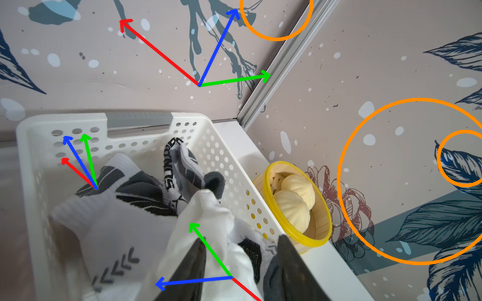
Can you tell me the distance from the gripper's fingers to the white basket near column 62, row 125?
About 20.3 centimeters.
